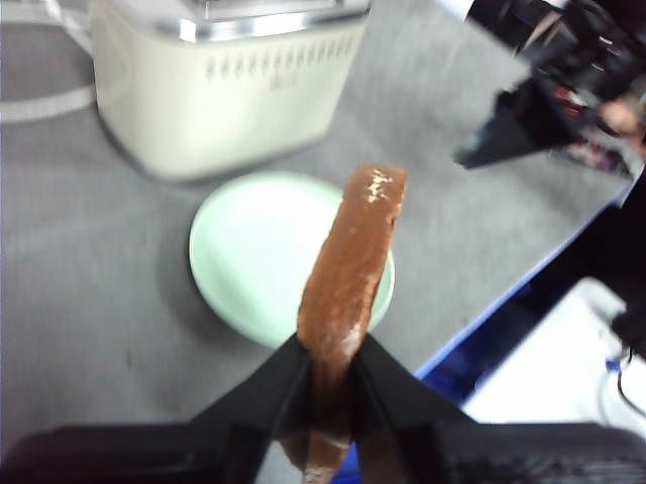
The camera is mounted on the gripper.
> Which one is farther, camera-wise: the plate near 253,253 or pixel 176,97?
plate near 253,253
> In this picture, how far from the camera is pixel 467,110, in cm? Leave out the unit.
74.0
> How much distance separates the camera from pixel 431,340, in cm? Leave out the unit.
45.5
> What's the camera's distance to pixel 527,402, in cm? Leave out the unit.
45.8
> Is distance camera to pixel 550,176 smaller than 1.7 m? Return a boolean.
True
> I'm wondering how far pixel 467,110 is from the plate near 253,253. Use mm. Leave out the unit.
475
